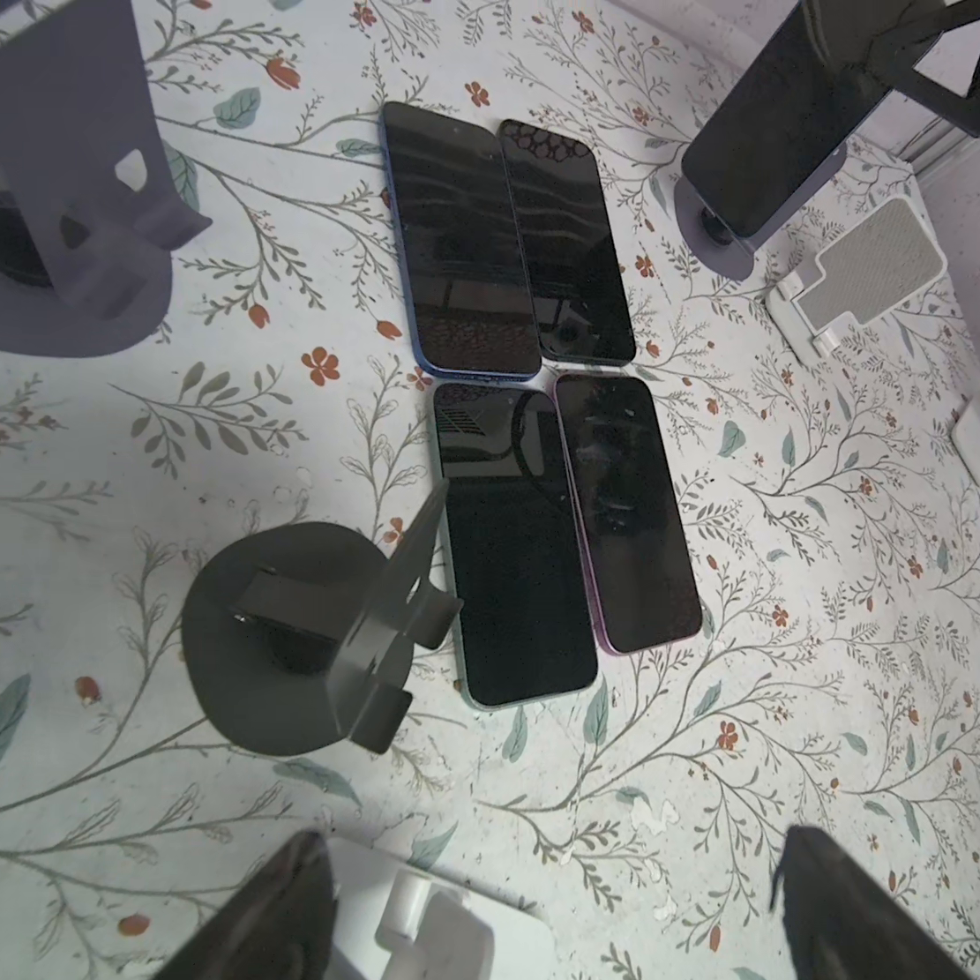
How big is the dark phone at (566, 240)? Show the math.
Physical size ~ 14.9 cm
Opposite edges: (545, 130), (591, 363)
Apparent size = sqrt((591 - 545)**2 + (363 - 130)**2) = 237 px
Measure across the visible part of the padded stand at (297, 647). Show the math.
Physical size ~ 9.8 cm
Opposite edges: (190, 676), (460, 605)
Apparent size = sqrt((460 - 190)**2 + (676 - 605)**2) = 279 px
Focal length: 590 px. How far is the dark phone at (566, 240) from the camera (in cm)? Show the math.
Depth = focal length * physical size / apparent size = 590 * 14.9 / 237 = 37.1 cm
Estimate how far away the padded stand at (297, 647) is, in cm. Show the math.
Depth = focal length * physical size / apparent size = 590 * 9.8 / 279 = 20.7 cm
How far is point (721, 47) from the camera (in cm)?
57.7
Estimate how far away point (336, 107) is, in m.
0.309
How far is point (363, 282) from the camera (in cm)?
29.0
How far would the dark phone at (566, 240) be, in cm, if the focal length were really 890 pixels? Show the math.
Depth = focal length * physical size / apparent size = 890 * 14.9 / 237 = 56.0 cm
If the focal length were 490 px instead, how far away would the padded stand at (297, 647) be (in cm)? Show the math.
Depth = focal length * physical size / apparent size = 490 * 9.8 / 279 = 17.2 cm
